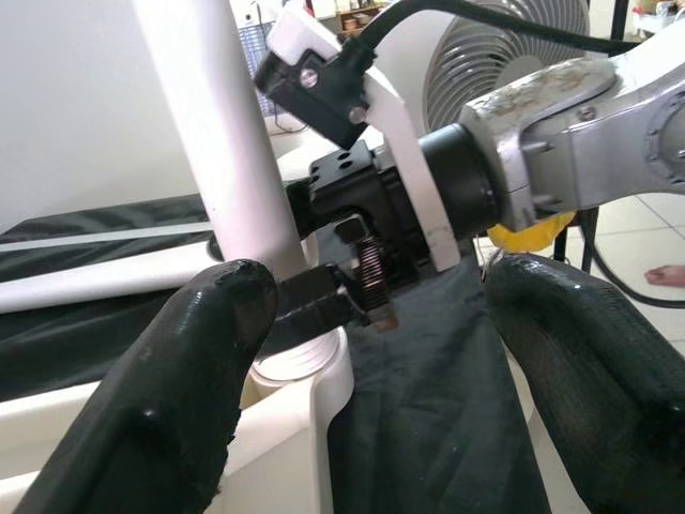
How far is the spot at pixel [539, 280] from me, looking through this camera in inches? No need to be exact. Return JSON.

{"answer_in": 3}

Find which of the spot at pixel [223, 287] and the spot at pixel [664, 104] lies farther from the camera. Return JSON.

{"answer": "spot at pixel [664, 104]"}

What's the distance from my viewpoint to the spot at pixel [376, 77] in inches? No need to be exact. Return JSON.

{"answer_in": 5}

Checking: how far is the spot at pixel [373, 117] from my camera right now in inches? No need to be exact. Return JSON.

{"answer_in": 6}

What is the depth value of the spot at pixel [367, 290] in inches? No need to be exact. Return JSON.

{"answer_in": 6}

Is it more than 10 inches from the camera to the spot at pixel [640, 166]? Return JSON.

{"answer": false}

